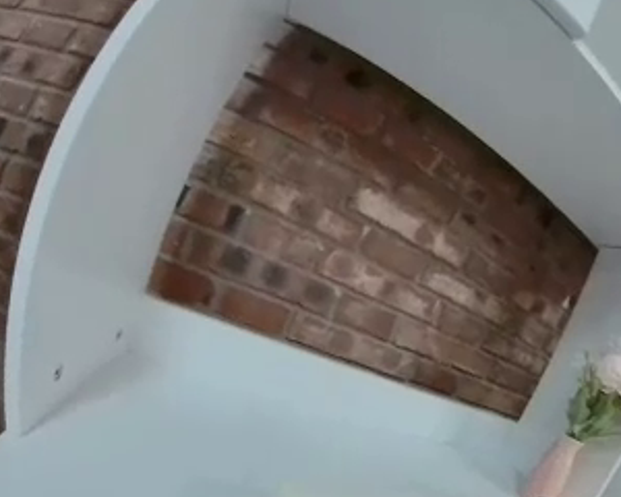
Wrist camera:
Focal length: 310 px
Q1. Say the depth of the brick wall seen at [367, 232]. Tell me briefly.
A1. Estimated at 0.530 metres.

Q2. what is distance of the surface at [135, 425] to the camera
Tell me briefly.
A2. Close to 0.274 metres.

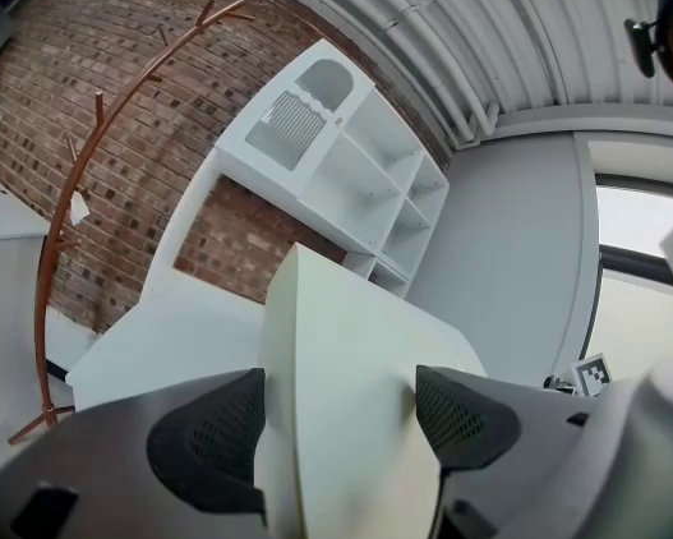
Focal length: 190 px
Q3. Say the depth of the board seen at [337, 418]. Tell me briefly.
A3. Estimated at 0.066 metres.

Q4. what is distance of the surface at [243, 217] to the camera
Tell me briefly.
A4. Close to 0.812 metres.

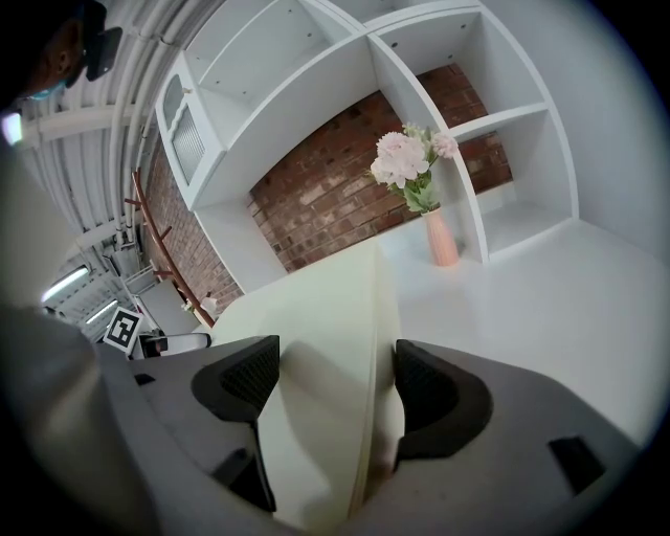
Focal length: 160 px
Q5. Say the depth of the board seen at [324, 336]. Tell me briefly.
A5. Estimated at 0.089 metres.

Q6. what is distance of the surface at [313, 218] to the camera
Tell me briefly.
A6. Close to 0.666 metres.

